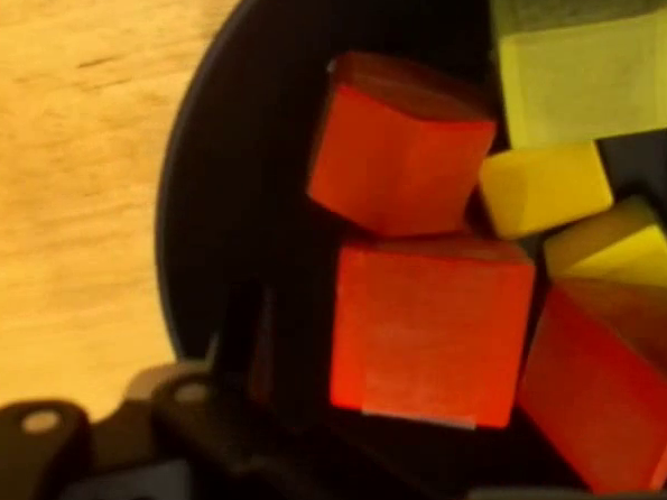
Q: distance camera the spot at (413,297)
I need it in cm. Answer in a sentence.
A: In this image, the depth of the spot at (413,297) is roughly 17.2 cm.
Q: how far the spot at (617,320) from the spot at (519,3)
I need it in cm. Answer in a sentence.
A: The distance from the spot at (617,320) to the spot at (519,3) is 7.4 cm.
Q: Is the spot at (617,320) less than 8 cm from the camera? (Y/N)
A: N
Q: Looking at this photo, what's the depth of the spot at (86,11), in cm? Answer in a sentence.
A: The depth of the spot at (86,11) is 20.3 cm.
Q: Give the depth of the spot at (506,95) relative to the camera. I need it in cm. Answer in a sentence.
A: From the viewpoint of this photo, the spot at (506,95) is 16.2 cm away.
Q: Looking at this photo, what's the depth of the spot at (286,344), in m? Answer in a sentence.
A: Measured from the camera, the spot at (286,344) is 0.197 m away.
